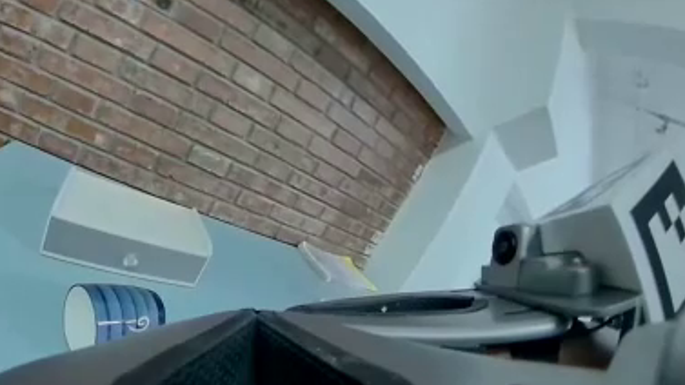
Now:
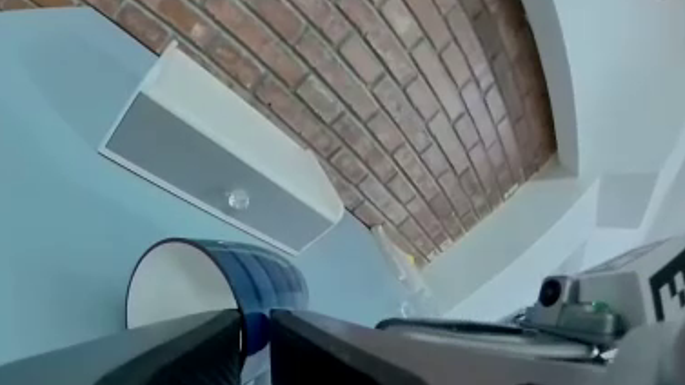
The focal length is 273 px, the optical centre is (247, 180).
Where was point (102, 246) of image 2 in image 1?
[52, 303]
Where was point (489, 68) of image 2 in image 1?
[346, 86]
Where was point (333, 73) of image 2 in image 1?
[212, 138]
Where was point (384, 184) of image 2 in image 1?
[292, 207]
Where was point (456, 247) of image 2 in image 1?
[387, 236]
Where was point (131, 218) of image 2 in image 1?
[67, 287]
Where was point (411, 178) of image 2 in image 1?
[313, 195]
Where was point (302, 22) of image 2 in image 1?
[175, 110]
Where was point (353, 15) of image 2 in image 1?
[212, 91]
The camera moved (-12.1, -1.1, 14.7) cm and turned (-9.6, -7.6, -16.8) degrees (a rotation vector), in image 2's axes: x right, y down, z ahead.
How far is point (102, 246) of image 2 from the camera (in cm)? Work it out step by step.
Same point in image 1: (52, 303)
Lens distortion: too large to triangulate
Depth ~ 15.6 cm
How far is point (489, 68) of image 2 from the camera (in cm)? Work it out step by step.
Same point in image 1: (346, 86)
Lens distortion: too large to triangulate
Depth ~ 50.8 cm
